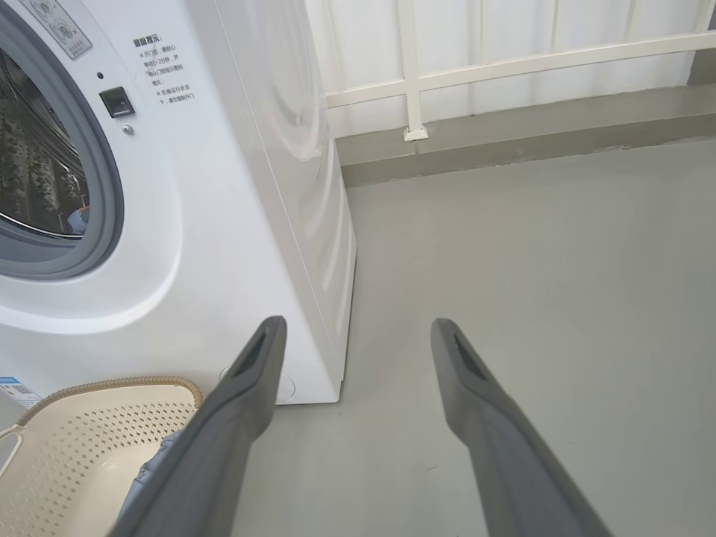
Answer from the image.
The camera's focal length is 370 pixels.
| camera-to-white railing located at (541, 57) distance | 0.796 meters. |
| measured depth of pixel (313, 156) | 0.443 meters. |
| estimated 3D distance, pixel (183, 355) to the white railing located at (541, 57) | 0.906 meters. |
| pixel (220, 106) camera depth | 0.235 meters. |
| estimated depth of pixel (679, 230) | 0.569 meters. |
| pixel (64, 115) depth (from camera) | 0.263 meters. |
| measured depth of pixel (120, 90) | 0.248 meters. |
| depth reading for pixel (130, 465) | 0.504 meters. |
